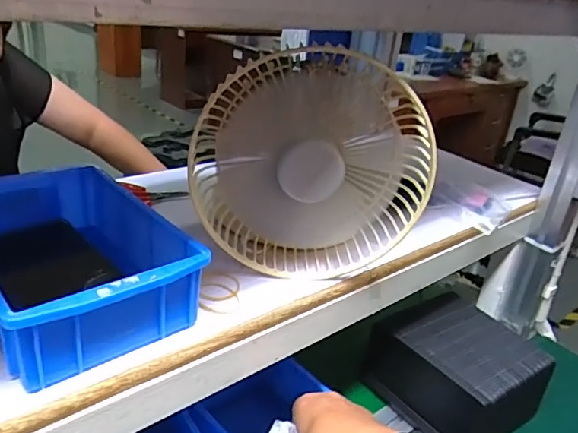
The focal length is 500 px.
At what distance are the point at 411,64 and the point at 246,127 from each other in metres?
2.586

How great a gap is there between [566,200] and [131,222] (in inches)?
21.57

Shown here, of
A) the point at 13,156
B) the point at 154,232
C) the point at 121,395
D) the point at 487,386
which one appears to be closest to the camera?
the point at 121,395

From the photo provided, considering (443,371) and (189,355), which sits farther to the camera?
(443,371)

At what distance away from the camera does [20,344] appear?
0.931 feet

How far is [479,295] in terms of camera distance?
766 millimetres

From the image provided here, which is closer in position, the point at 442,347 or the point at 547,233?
the point at 442,347

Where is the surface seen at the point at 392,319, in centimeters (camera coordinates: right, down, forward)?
(13.1, 13.0, 63.3)

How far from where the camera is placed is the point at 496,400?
52.4 cm

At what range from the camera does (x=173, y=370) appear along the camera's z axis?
0.349 m

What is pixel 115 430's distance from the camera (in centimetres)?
33.2

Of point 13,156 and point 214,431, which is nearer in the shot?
point 214,431

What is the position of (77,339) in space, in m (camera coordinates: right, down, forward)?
(-0.127, 0.075, 0.304)

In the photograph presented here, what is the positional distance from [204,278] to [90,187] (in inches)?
5.55

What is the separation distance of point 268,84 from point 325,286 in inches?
7.10

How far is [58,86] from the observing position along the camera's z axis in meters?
0.948

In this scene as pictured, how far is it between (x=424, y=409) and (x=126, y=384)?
39.2 cm

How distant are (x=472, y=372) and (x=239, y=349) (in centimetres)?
30.2

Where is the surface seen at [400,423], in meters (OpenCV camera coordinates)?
(0.135, 0.250, 0.607)

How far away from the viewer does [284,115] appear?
41.4 centimetres

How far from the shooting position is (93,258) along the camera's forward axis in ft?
1.324

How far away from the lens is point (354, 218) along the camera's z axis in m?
0.478

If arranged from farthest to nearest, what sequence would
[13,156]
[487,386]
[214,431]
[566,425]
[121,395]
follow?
[13,156] → [566,425] → [487,386] → [214,431] → [121,395]
